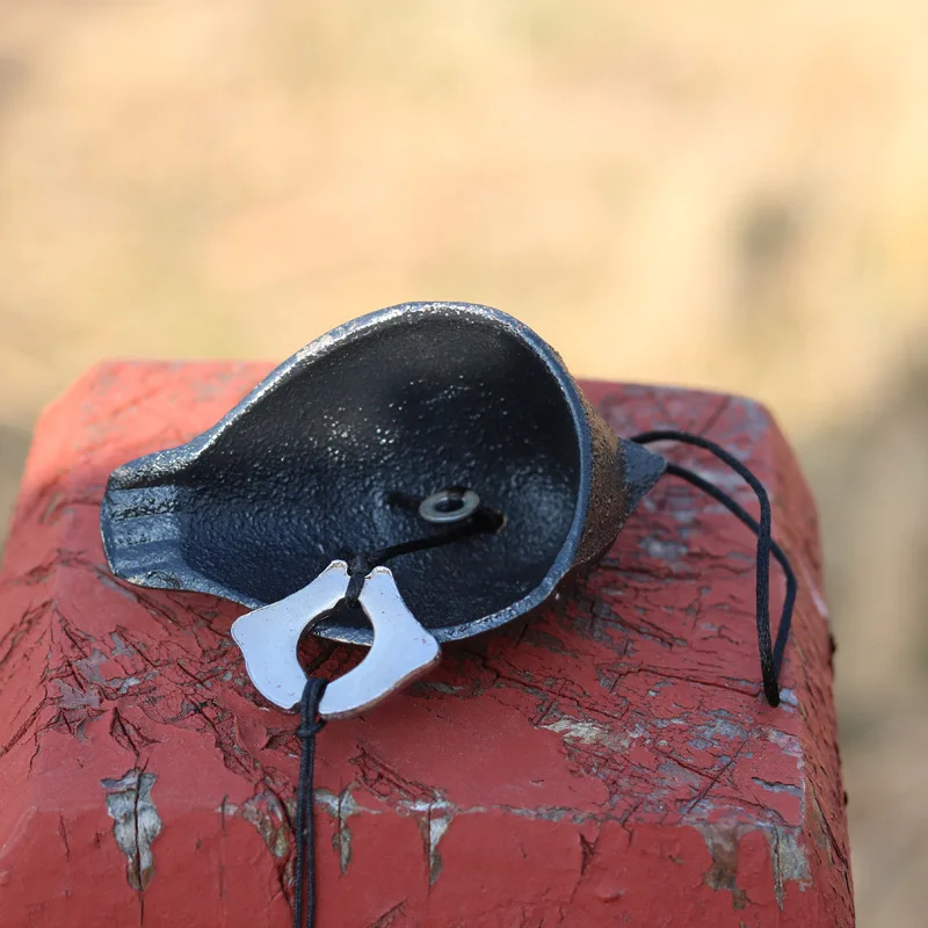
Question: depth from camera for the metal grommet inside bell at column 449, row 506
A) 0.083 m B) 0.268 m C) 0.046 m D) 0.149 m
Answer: B)

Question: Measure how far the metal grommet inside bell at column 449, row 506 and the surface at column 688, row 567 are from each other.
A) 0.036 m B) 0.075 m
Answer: A)

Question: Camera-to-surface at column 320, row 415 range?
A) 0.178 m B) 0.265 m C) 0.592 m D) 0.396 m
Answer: B)

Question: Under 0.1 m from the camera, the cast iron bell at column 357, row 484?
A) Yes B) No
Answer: B)

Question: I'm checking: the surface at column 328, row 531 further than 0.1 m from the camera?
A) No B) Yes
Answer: B)

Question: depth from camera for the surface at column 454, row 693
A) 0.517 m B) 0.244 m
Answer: B)

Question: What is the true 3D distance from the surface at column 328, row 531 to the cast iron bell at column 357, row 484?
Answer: 0.009 m

